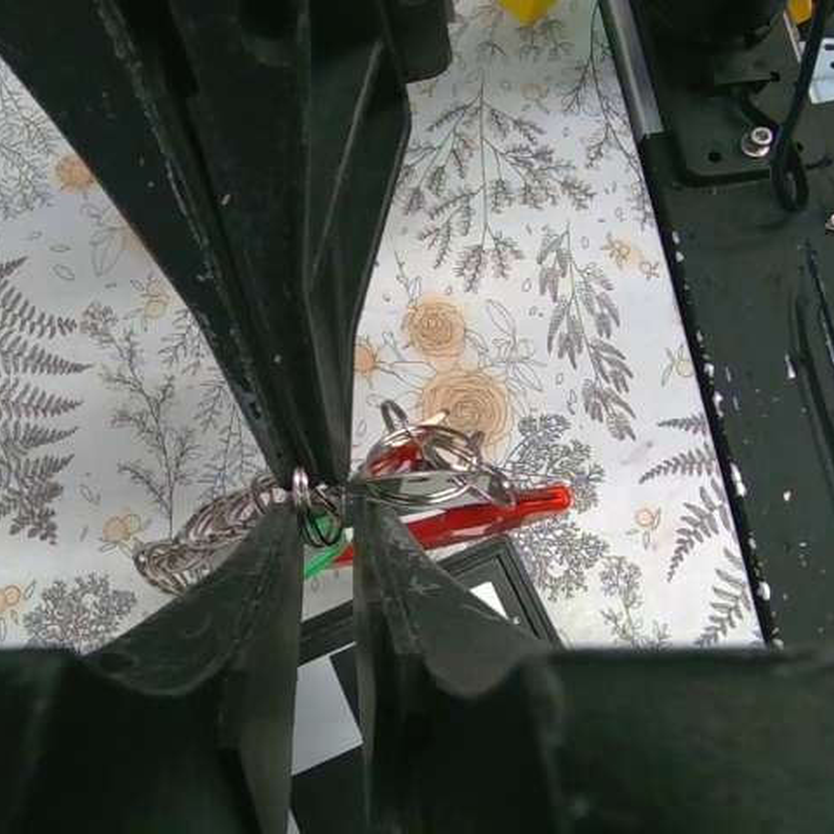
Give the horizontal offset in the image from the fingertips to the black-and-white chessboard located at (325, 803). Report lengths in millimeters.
4 millimetres left

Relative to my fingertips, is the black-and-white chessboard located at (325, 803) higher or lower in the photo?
lower

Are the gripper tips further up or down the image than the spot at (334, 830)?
up

